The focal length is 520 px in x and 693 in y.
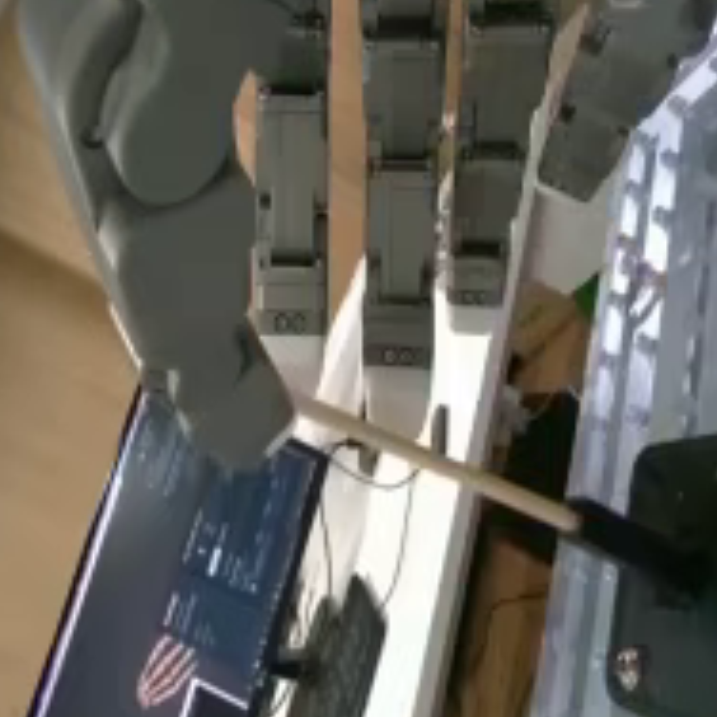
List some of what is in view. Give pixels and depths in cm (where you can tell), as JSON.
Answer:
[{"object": "keyboard", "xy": [337, 676], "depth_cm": 70.3}, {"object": "screen", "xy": [154, 581], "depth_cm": 83.4}, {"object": "chopstick", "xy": [440, 467]}]

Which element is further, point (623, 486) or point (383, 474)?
point (383, 474)

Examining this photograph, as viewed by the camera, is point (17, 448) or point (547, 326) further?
point (17, 448)

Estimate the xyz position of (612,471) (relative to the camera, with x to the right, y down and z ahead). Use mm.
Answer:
(114, 38, 234)

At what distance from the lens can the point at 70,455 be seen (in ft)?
8.135

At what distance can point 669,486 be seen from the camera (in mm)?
180

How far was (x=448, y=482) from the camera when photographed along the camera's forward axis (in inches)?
22.60

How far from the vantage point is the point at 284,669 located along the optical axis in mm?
893

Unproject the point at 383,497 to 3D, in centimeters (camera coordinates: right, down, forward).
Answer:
(3.8, 15.9, 79.7)

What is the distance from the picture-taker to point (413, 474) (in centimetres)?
68.3

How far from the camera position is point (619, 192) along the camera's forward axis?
280 millimetres

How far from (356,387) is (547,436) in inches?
13.77

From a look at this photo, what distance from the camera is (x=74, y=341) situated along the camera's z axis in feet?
8.304

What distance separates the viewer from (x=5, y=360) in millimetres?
2480

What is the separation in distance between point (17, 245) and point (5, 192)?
0.192m

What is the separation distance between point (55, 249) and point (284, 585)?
83.84 inches

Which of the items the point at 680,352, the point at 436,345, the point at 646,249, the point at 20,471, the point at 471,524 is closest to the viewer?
the point at 680,352

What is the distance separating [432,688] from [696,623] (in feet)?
1.263
